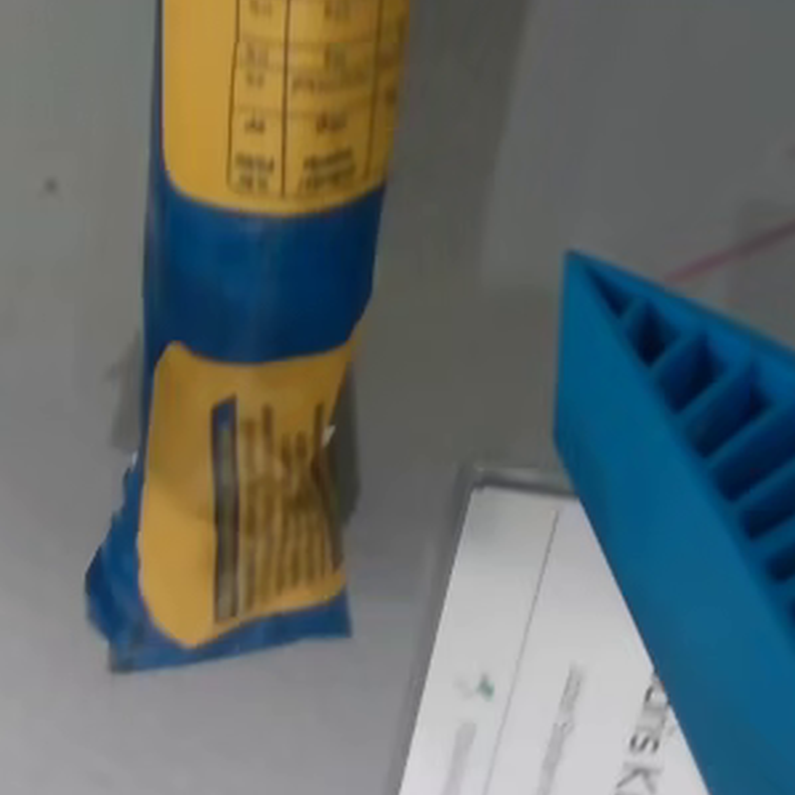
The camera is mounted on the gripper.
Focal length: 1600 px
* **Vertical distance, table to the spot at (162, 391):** 3 centimetres
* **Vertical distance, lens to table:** 22 centimetres
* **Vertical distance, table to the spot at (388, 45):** 3 centimetres
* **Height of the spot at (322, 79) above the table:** 3 centimetres
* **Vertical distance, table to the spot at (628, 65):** 0 centimetres
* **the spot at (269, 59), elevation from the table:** 3 centimetres
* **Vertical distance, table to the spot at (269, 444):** 3 centimetres
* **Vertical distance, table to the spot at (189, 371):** 3 centimetres
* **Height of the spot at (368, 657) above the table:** 0 centimetres
